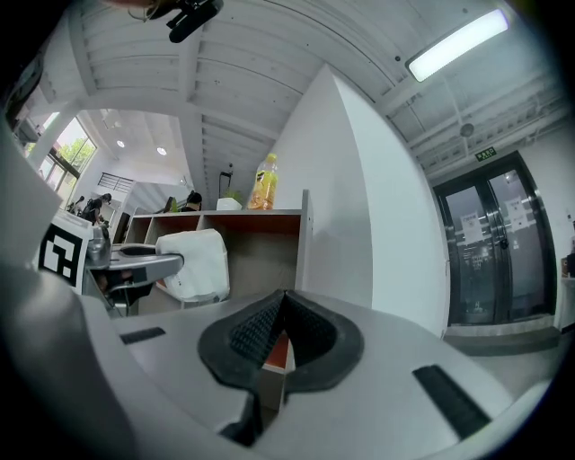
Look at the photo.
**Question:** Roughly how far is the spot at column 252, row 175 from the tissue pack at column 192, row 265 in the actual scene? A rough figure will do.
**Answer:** ~2.72 meters

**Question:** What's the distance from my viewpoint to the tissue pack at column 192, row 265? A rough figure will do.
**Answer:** ~0.17 meters

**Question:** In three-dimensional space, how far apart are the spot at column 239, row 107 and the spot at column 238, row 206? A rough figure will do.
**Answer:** ~1.74 meters

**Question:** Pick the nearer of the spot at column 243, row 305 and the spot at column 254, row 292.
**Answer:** The spot at column 243, row 305

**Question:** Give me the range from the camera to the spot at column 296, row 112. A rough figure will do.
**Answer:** ~1.15 meters

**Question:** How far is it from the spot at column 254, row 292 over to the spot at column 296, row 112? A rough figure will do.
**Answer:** ~1.57 meters

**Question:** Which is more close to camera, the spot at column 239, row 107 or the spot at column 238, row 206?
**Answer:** The spot at column 238, row 206

